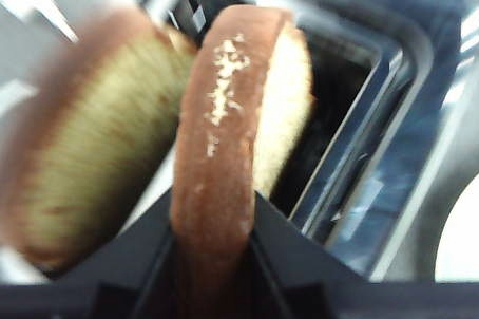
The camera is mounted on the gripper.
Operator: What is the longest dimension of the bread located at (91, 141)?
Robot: 100 millimeters
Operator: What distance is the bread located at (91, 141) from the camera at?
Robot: 180 millimeters
